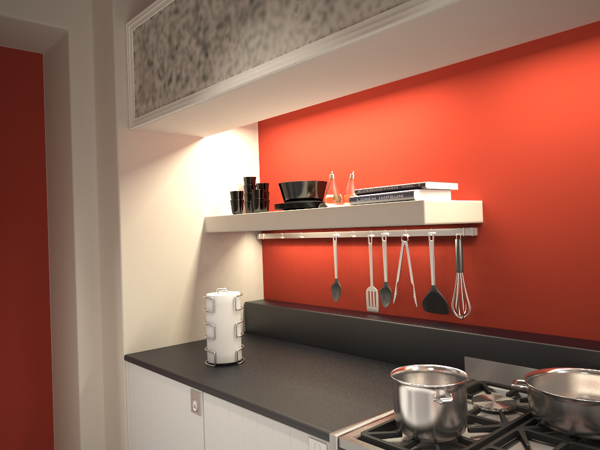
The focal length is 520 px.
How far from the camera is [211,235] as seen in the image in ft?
9.03

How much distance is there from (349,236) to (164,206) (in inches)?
36.5

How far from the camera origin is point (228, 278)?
111 inches

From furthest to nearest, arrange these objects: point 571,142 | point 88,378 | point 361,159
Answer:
point 88,378
point 361,159
point 571,142

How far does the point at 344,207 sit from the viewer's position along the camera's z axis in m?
1.97

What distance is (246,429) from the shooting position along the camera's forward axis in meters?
1.71

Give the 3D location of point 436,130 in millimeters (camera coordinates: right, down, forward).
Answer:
(552, -369, 2096)

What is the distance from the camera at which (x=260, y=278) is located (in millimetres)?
2960

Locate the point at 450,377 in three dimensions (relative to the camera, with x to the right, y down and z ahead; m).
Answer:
(0.42, 0.43, 1.44)

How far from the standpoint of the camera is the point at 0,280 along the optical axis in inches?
107

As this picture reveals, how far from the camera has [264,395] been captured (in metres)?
1.74

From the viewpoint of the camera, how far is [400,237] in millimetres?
2240

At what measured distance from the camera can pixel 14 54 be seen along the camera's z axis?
279 centimetres

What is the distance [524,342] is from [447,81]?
1.02 metres

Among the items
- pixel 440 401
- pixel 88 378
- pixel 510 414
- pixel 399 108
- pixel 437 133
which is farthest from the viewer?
pixel 88 378

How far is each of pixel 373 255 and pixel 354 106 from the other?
701 millimetres

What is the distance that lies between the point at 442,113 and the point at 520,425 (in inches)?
47.0

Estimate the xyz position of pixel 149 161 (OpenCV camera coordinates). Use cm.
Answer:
(-74, -29, 253)

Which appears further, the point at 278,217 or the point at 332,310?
the point at 332,310

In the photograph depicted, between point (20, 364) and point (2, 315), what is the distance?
0.28 m

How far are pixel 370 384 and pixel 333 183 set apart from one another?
837mm

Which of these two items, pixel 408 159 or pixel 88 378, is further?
pixel 88 378

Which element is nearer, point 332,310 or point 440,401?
point 440,401
